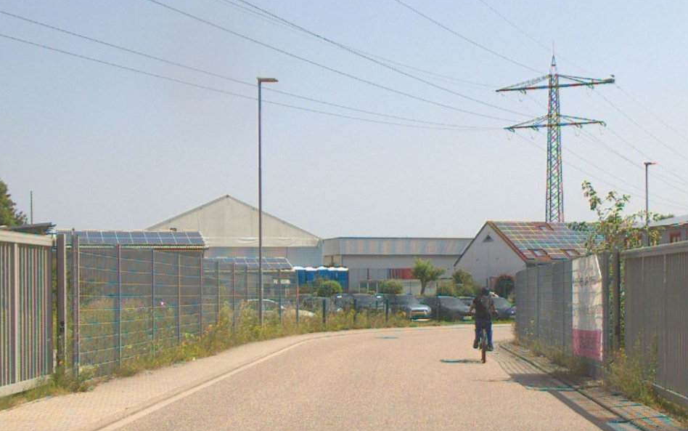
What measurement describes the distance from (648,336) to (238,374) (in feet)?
24.2

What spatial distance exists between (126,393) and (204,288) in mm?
10963

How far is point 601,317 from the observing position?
63.8 ft

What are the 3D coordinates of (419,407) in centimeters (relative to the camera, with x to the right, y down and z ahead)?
(97, 236, 1504)

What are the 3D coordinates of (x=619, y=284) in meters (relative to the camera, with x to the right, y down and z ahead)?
(4.44, 1.05, 18.65)

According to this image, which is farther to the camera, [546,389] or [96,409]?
[546,389]

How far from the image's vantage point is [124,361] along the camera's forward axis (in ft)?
63.9

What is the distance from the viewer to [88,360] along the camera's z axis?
57.8 ft

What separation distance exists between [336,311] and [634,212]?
2467cm

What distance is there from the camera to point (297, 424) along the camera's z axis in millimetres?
13082

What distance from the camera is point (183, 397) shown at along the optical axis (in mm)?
16199

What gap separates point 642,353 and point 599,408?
2613mm

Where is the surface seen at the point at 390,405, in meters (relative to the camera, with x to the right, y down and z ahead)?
(0.60, 2.37, 15.24)

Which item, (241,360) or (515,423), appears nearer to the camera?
(515,423)

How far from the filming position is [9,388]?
48.6 feet

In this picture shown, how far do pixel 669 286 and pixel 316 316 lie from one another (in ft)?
90.9

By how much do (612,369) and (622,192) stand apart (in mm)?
3748

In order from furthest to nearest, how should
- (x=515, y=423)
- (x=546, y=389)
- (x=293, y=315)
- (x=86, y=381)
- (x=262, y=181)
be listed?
(x=293, y=315)
(x=262, y=181)
(x=546, y=389)
(x=86, y=381)
(x=515, y=423)

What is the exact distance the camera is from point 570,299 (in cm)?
2337

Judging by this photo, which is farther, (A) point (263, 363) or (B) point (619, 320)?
(A) point (263, 363)

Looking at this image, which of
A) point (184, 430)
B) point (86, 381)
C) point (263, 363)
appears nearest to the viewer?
point (184, 430)

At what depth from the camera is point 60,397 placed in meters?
15.6

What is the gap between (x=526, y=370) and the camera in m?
22.4
